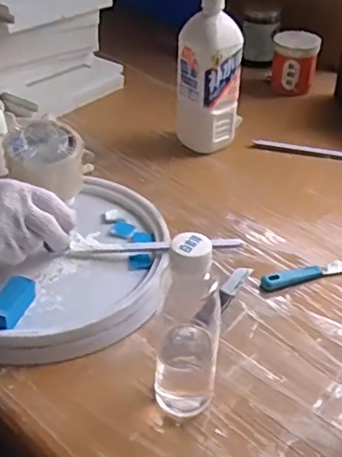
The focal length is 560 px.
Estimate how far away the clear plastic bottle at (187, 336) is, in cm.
47.4
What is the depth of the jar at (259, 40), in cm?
109.8
